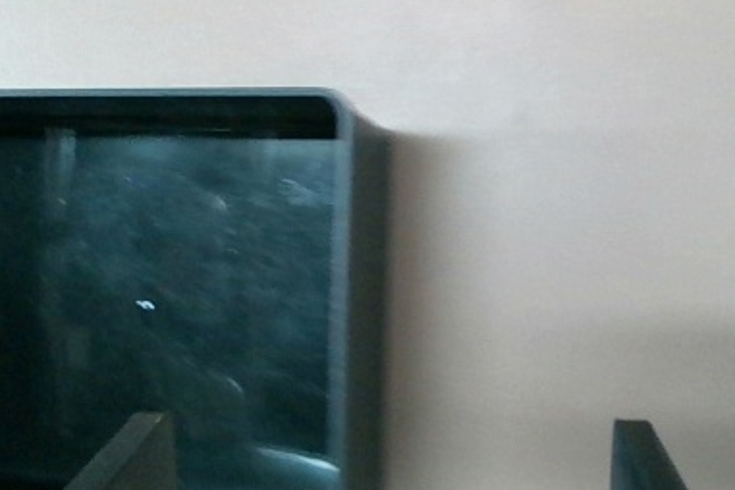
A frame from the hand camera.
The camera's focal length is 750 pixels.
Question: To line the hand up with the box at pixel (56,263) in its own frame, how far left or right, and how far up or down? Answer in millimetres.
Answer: left by 229, then down by 35

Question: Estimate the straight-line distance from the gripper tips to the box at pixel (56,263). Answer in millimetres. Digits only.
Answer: 374

